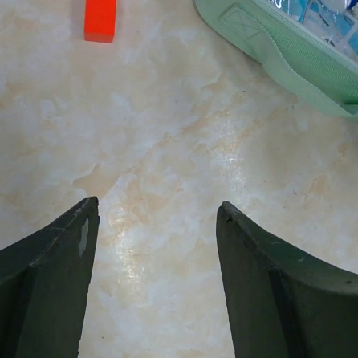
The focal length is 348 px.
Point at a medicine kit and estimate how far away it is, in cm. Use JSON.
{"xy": [306, 62], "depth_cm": 28.6}
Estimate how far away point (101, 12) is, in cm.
28.8
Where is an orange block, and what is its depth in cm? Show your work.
Position in the image: (101, 6)
Opposite edges: (85, 6), (117, 9)
Span in the image = √((117 − 85)² + (9 − 6)²) = 32 px
True span ≈ 2.6 cm
Depth = focal length × true span ÷ span in the image = 348 × 2.6 ÷ 32 = 28.3 cm
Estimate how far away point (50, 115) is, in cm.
31.1
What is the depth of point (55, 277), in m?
0.09
